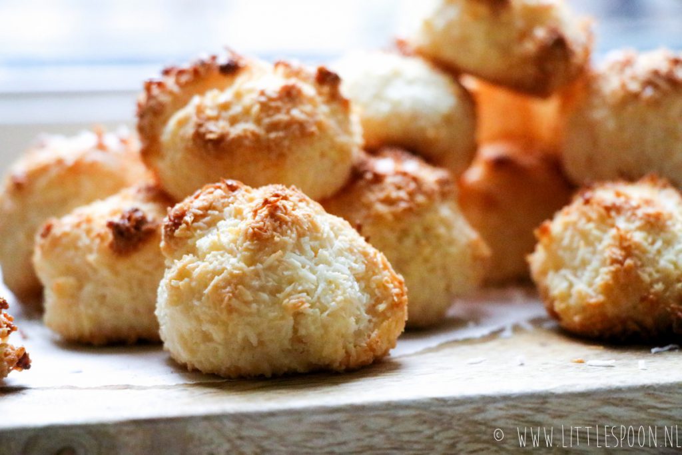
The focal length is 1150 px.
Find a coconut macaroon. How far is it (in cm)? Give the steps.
Position in the image: (273, 286)
Edges: (166, 260), (403, 317)
Size in pixels = √((403 - 166)² + (317 - 260)²) = 244 px
True size ≈ 4.7 cm
Depth = focal length · true size / size in pixels = 1150 · 4.7 / 244 = 22.2 cm
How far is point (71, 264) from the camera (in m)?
0.253
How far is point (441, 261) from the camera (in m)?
0.262
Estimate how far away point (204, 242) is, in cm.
22.3
